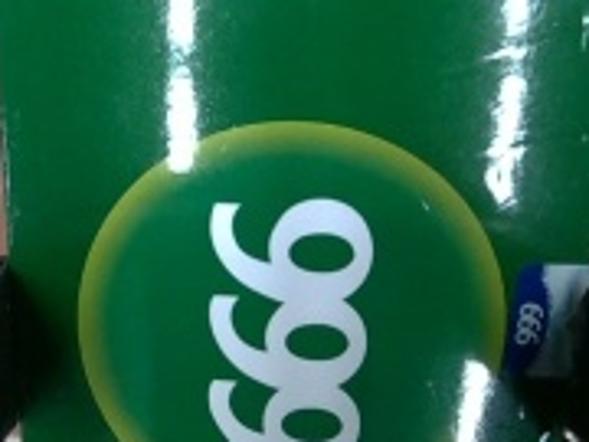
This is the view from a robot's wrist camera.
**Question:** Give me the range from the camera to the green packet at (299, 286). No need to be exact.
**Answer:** It's 8 centimetres away.

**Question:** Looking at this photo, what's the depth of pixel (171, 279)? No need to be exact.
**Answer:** I'd say 8 centimetres.

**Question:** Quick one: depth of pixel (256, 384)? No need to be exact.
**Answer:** 9 centimetres.

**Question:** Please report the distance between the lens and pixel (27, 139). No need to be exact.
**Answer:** The depth is 8 centimetres.

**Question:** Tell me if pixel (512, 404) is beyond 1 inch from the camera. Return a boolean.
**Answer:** true

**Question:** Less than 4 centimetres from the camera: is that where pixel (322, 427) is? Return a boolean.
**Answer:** false

